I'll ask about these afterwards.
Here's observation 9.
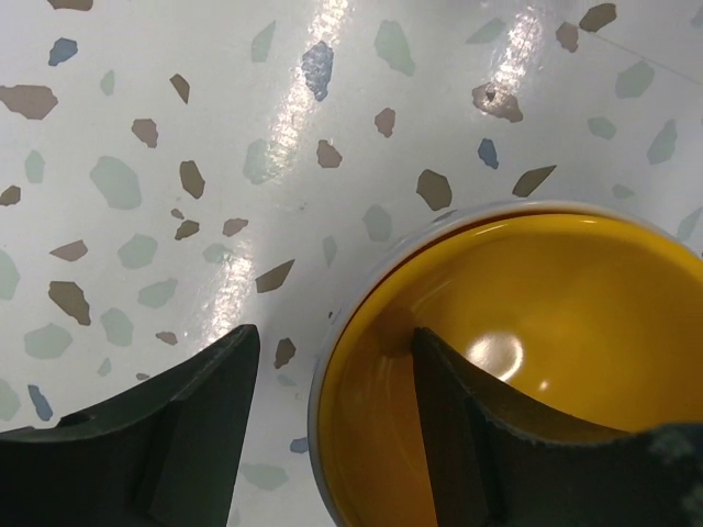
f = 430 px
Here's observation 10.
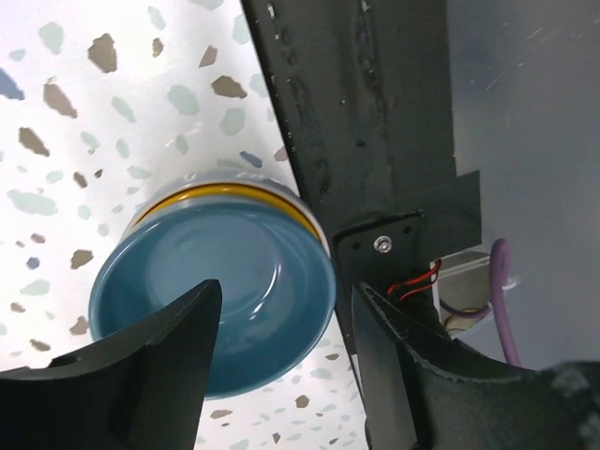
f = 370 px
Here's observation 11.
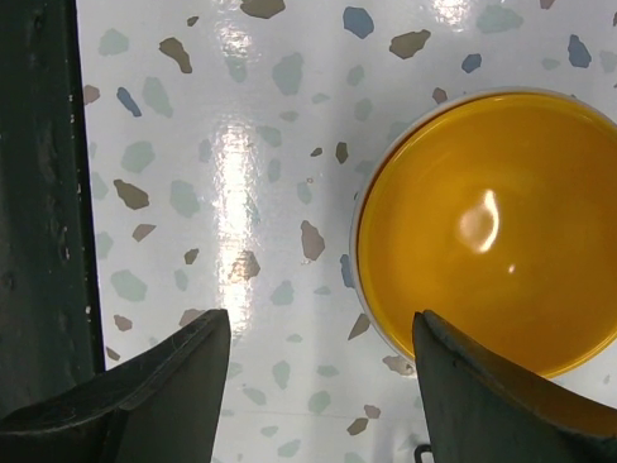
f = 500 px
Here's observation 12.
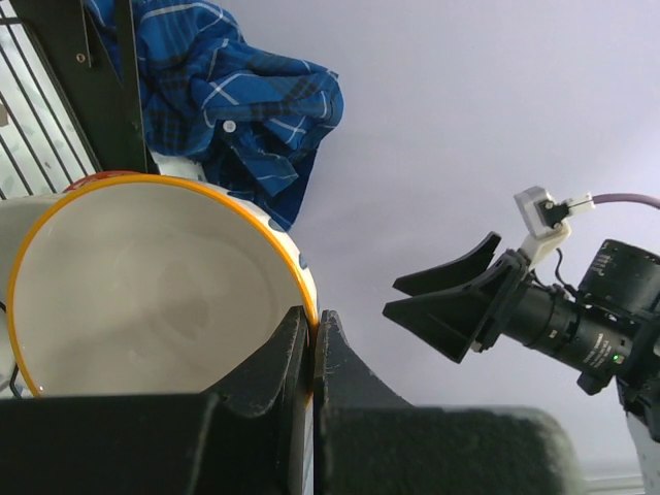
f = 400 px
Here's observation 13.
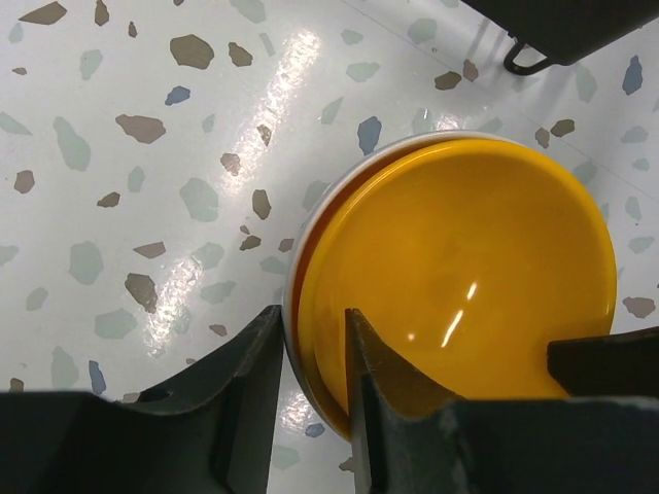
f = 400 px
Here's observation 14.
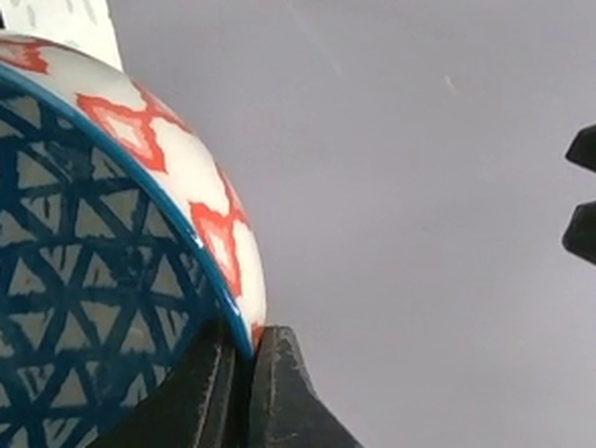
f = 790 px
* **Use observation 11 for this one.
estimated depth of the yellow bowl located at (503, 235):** 20.3 centimeters.
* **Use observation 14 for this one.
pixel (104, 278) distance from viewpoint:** 17.0 centimeters.
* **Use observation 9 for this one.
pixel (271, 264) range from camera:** 16.5 centimeters.
